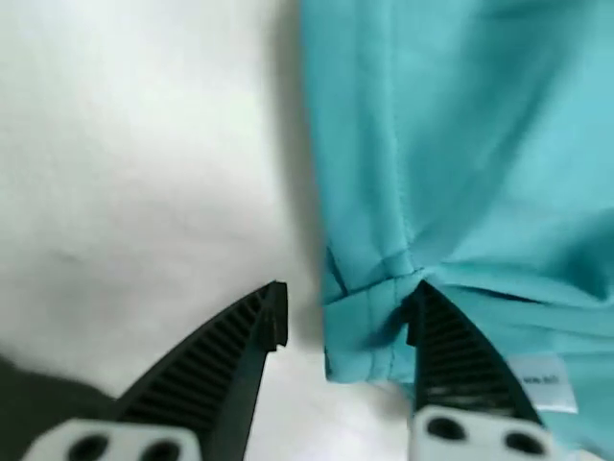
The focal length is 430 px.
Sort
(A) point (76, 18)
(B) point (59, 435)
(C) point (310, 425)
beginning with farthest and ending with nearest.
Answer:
(C) point (310, 425)
(A) point (76, 18)
(B) point (59, 435)

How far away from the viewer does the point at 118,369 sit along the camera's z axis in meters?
0.15

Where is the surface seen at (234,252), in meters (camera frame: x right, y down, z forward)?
(-0.022, 0.007, 0.132)

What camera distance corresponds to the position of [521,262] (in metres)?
0.14

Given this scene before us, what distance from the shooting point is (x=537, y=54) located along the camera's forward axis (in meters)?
0.11

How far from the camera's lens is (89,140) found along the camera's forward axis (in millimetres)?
122

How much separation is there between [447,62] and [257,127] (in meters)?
0.05

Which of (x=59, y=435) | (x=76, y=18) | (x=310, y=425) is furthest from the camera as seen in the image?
(x=310, y=425)

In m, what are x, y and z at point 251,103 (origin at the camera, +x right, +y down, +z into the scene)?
(-0.015, -0.034, 0.117)

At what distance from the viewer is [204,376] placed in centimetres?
9.1

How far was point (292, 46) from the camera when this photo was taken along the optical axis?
4.47 inches

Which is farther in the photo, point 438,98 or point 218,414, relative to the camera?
point 438,98

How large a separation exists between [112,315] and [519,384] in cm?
11.7

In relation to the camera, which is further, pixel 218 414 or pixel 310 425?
pixel 310 425

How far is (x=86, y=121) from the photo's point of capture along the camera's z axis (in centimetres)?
12.1

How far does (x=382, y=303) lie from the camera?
0.427ft

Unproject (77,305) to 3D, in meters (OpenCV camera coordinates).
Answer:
(-0.073, 0.024, 0.139)

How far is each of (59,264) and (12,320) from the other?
1.08 inches

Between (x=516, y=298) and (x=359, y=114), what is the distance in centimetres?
8.0

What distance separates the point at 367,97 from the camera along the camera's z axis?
4.52 inches

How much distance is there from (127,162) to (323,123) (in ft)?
0.19

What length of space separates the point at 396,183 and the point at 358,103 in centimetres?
2.5
